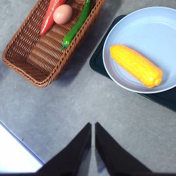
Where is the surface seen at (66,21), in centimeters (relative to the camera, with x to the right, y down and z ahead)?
(-6.0, -18.3, 46.0)

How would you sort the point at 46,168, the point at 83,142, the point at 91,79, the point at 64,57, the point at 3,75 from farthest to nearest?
the point at 3,75 > the point at 91,79 > the point at 64,57 > the point at 83,142 > the point at 46,168

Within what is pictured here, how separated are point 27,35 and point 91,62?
21.4 cm

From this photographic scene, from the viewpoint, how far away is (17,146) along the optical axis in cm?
43.2

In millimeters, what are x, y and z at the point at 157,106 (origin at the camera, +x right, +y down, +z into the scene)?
(142, 38, 335)

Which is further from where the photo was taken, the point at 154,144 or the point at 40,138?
the point at 40,138

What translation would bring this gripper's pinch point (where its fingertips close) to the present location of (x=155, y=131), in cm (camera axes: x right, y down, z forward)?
(12.8, 5.6, 20.0)

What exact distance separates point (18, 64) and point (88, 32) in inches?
8.03

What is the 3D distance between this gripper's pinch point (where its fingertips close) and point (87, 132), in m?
0.021

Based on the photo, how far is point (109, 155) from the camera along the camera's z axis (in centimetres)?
7.6

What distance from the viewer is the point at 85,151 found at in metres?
0.087

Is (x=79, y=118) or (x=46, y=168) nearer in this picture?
(x=46, y=168)

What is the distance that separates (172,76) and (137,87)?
0.074m

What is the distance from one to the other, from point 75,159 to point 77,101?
0.332 meters

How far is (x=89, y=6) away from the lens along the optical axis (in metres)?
0.427

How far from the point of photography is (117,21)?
426mm

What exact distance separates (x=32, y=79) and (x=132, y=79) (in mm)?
232

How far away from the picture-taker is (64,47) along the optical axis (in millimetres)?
449

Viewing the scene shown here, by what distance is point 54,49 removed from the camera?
1.542 feet

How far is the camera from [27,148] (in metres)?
0.422

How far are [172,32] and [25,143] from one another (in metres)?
0.437

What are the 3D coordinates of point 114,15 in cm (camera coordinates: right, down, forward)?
(7.0, -19.1, 43.7)

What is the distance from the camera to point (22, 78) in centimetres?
49.6

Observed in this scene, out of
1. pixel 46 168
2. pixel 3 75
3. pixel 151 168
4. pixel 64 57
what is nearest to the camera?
pixel 46 168

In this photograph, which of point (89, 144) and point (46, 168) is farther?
point (89, 144)

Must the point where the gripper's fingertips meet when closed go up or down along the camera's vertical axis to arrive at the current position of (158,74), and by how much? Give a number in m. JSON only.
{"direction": "up", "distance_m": 0.054}

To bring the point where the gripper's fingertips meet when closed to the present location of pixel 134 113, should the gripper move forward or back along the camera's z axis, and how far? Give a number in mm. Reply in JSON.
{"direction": "forward", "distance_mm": 225}
